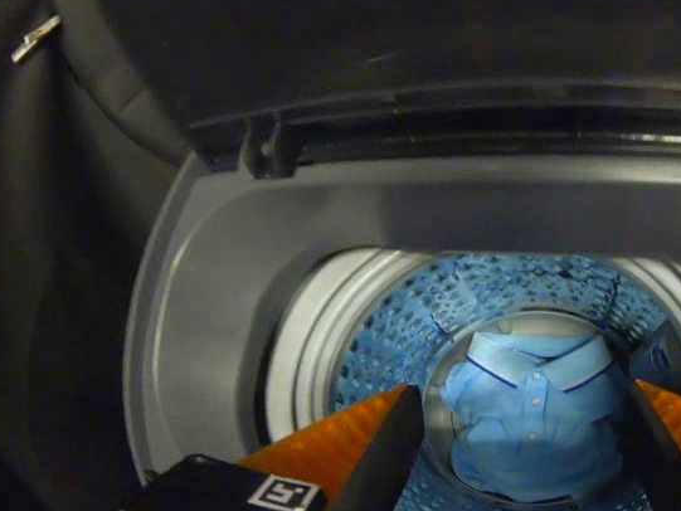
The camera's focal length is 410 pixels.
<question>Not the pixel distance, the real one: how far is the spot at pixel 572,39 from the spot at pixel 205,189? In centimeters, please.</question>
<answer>21.2 centimeters.</answer>
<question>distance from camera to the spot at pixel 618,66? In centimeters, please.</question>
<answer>10.6 centimeters.</answer>
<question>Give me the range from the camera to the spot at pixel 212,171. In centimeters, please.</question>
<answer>25.0 centimeters.</answer>
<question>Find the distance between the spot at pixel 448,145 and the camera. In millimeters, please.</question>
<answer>169 millimeters.</answer>
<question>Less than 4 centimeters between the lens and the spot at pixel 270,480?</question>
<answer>No.</answer>
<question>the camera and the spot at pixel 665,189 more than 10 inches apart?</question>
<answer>No.</answer>
